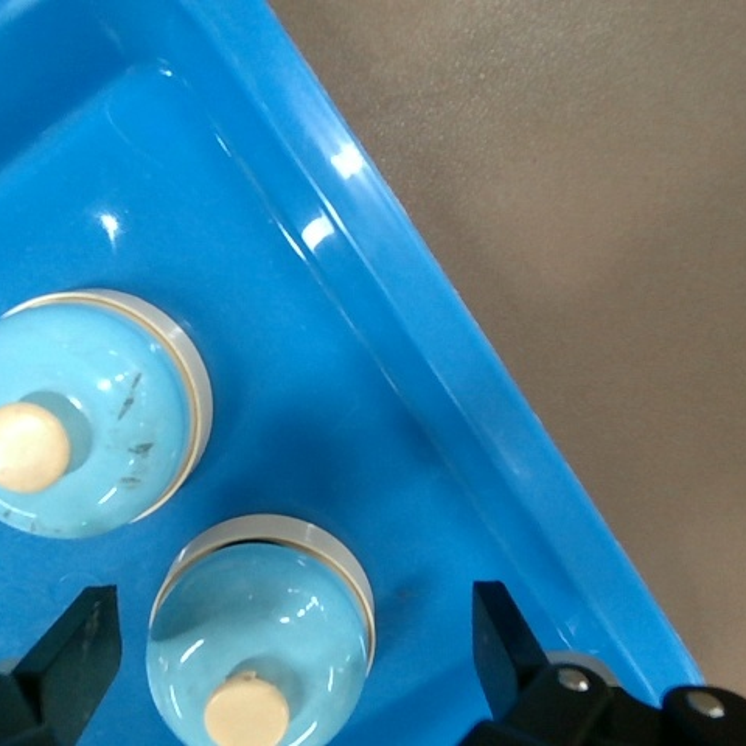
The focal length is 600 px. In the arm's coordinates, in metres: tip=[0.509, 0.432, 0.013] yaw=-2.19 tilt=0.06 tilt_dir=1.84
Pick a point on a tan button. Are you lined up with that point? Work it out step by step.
Tan button: pixel (246, 714)
Spot straight below the gripper: (294, 594)
Offset right in the image ≈ -0.009 m
Offset up in the image ≈ -0.014 m
Image right, in the arm's axes = (cos(yaw), sin(yaw)) = (cos(-2.19), sin(-2.19)) = (-0.580, -0.814)
Image up, in the arm's axes = (-sin(yaw), cos(yaw)) = (0.814, -0.580)
Move = offset right × image right + offset up × image up = -0.009 × (-0.580, -0.814) + (-0.014) × (0.814, -0.580) = (-0.006, 0.015) m
New position = tip + move = (0.509, 0.432) + (-0.006, 0.015) = (0.503, 0.447) m
Length of the move = √((-0.006)² + 0.015²) = 0.016 m
Lined up (within 0.02 m)? 0.016 < 0.02, so yes
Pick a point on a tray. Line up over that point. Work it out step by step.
Tray: pixel (149, 148)
Spot straight below the gripper: (294, 594)
Offset right in the image ≈ -0.036 m
Offset up in the image ≈ 0.120 m
Image right, in the arm's axes = (cos(yaw), sin(yaw)) = (cos(-2.19), sin(-2.19)) = (-0.580, -0.814)
Image up, in the arm's axes = (-sin(yaw), cos(yaw)) = (0.814, -0.580)
Move = offset right × image right + offset up × image up = -0.036 × (-0.580, -0.814) + 0.120 × (0.814, -0.580) = (0.119, -0.040) m
New position = tip + move = (0.509, 0.432) + (0.119, -0.040) = (0.628, 0.392) m
Length of the move = √(0.119² + (-0.040)²) = 0.126 m
Already lined up (within 0.02 m)? 0.126 ≥ 0.02, so no
